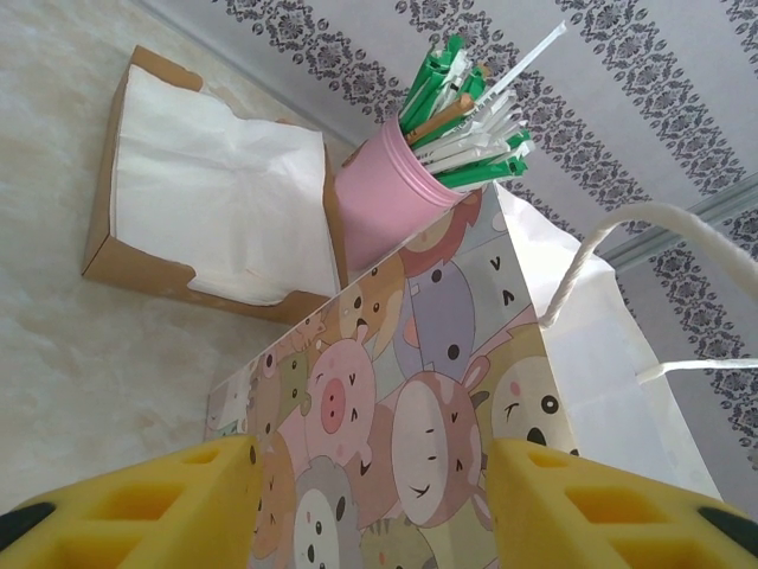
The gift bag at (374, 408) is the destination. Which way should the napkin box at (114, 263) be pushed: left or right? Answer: Right
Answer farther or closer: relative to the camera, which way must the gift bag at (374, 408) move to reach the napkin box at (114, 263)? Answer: Farther
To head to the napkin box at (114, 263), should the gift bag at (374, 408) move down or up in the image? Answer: Up
